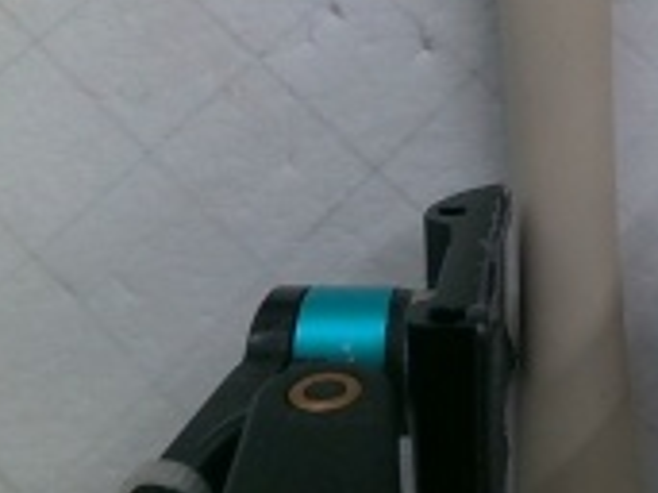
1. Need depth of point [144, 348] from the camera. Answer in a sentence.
Its depth is about 116 millimetres.
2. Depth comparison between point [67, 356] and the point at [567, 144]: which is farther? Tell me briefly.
Point [67, 356].
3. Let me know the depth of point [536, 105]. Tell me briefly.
About 97 millimetres.
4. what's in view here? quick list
black gripper part with a teal band, beige pole-like object, white quilted surface
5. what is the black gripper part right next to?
the long beige pole-like thing
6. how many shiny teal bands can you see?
There's one teal band.
